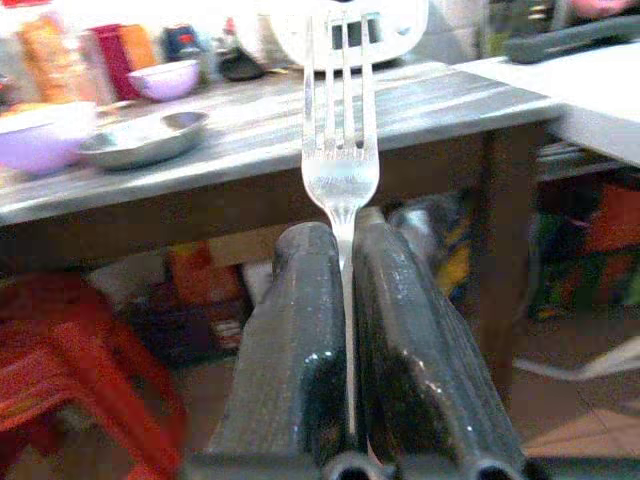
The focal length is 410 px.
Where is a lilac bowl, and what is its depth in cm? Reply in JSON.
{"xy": [163, 82], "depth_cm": 81.0}
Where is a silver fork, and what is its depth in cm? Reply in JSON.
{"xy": [341, 174], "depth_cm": 11.8}
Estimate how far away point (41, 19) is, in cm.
85.1
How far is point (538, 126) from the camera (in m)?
0.44
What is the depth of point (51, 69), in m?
0.87
